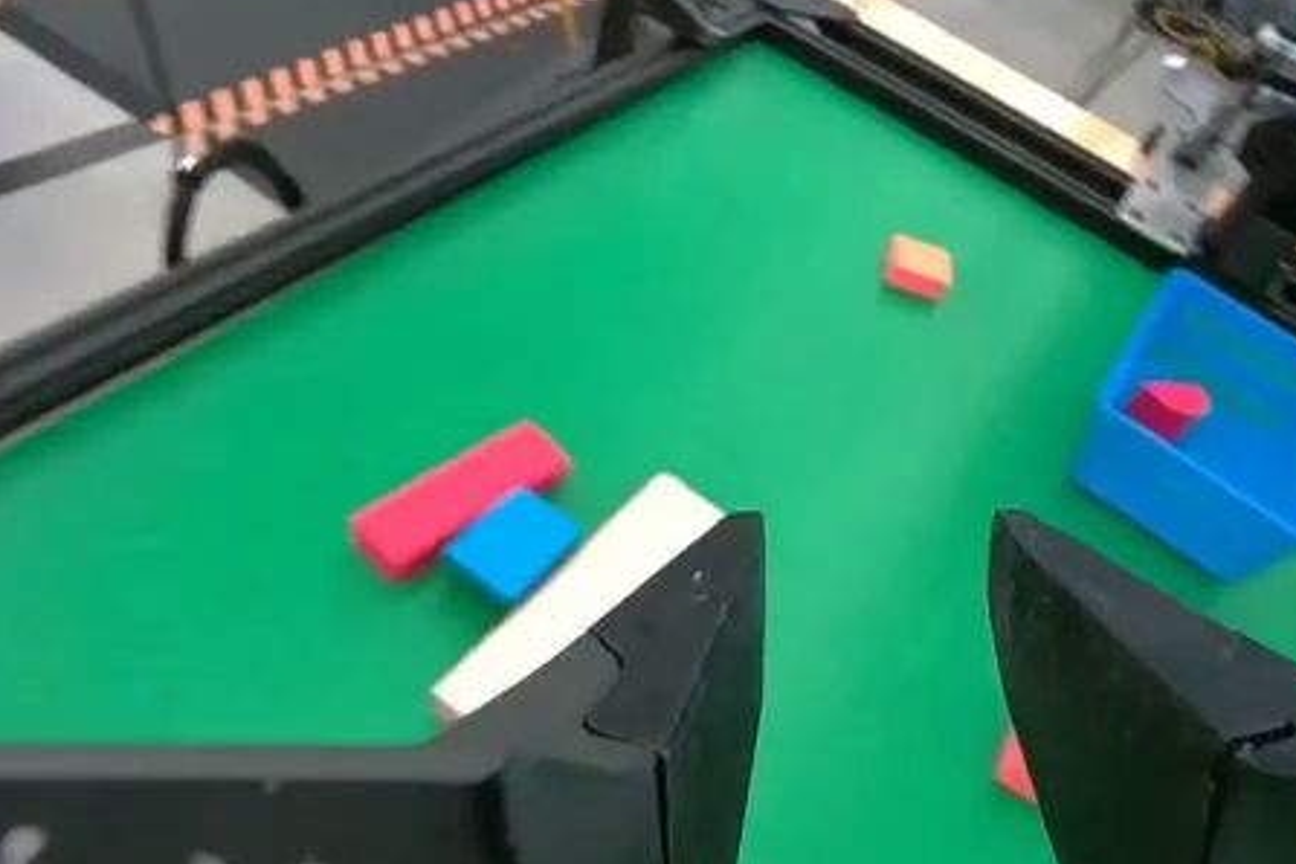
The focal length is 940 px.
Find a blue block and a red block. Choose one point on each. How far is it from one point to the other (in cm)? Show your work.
Blue block: pixel (514, 543), depth ≈ 31.7 cm
Red block: pixel (407, 526), depth ≈ 31.6 cm
Offset in the image plane ≈ 3.7 cm
Depth offset = 31.7 - 31.6 = 0.1 cm
Total distance = √(offset in the image plane² + depth offset²) = √(3.7² + 0.1²) = 3.7 cm
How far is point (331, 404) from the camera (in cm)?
35.8
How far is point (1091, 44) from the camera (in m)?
3.025
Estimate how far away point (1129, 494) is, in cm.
43.2
